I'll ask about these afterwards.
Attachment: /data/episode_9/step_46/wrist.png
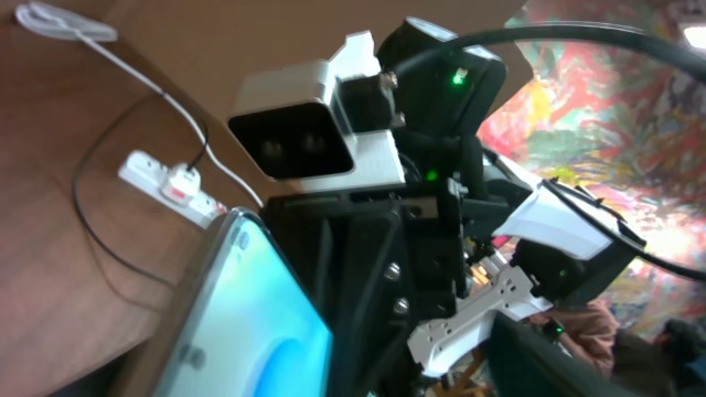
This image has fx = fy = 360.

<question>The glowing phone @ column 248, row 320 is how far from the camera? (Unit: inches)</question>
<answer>3.3 inches</answer>
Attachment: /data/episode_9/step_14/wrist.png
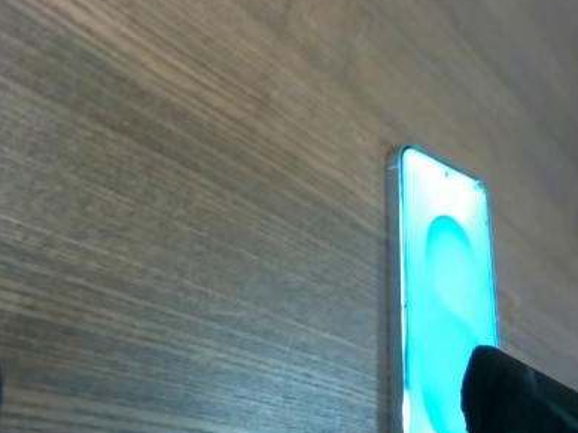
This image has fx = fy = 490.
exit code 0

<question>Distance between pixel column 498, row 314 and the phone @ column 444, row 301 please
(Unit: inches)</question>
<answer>2.6 inches</answer>
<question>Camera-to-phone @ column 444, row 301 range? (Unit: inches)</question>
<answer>8.3 inches</answer>
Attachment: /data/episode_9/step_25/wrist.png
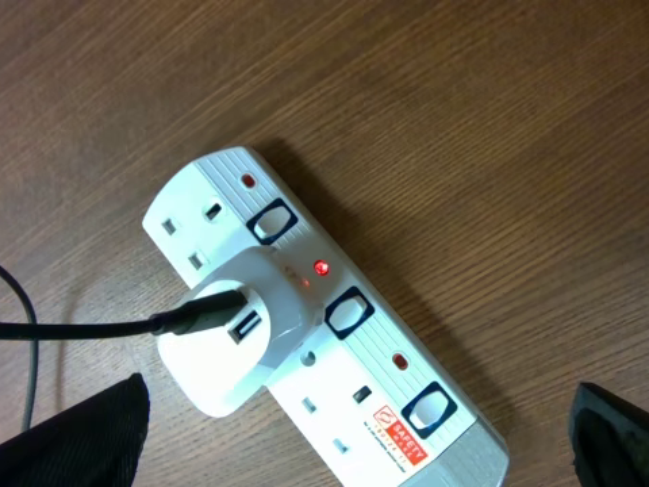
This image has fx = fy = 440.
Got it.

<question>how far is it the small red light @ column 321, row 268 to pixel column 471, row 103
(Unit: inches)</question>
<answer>4.0 inches</answer>
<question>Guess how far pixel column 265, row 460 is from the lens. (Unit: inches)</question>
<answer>9.2 inches</answer>
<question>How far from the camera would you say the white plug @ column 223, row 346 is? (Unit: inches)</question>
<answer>6.8 inches</answer>
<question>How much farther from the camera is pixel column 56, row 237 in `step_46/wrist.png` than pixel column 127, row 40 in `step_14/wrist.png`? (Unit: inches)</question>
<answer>10.2 inches</answer>
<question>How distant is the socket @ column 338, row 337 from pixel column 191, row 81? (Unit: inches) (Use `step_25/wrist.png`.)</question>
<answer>6.3 inches</answer>
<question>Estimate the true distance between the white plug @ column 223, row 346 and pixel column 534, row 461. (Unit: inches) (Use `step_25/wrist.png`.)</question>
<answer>5.8 inches</answer>
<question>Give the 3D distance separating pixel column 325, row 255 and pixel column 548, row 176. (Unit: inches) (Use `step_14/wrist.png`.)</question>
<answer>9.5 inches</answer>
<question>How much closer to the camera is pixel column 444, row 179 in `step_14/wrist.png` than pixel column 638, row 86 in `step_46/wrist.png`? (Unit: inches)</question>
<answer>86.8 inches</answer>
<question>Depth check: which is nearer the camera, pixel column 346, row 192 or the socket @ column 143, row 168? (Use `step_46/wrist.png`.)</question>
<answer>pixel column 346, row 192</answer>
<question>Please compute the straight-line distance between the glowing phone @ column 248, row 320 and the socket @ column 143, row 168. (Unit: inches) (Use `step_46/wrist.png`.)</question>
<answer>21.2 inches</answer>
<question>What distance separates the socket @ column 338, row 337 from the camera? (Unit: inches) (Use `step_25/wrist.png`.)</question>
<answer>7.6 inches</answer>
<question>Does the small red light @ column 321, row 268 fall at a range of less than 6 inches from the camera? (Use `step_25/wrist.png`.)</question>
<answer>no</answer>
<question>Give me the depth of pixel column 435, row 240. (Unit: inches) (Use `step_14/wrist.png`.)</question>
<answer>8.4 inches</answer>
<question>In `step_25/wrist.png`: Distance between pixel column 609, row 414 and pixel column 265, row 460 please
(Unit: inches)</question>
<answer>7.8 inches</answer>
